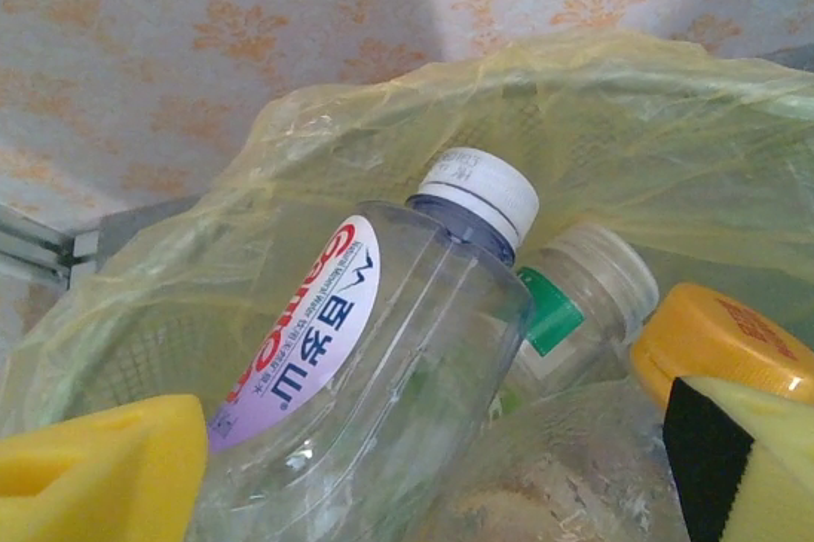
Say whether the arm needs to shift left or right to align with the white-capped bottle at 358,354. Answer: Should be left.
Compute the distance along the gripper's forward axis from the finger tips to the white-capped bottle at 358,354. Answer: The white-capped bottle at 358,354 is 2.4 centimetres ahead.
